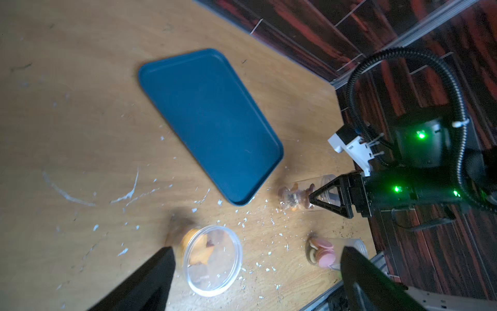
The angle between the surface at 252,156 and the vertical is 89 degrees.
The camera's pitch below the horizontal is 50 degrees.
